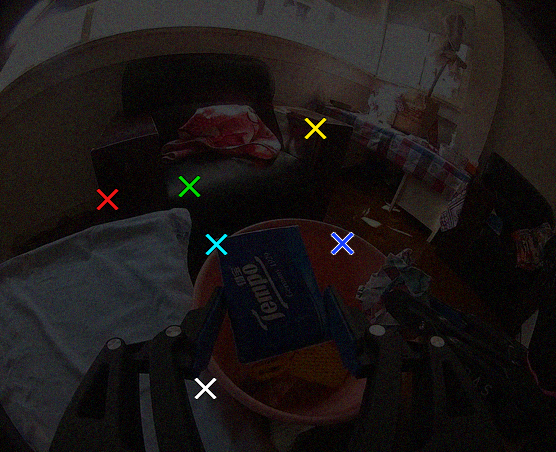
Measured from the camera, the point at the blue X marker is 26.8 cm away.
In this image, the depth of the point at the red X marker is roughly 41.9 cm.
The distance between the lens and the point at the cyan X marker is 12.6 cm.
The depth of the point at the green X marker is 59.3 cm.
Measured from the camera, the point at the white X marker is 13.4 cm away.
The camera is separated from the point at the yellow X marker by 71.6 cm.
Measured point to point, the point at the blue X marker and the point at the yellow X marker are 60.9 cm apart.
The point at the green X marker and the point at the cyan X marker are 53.9 cm apart.
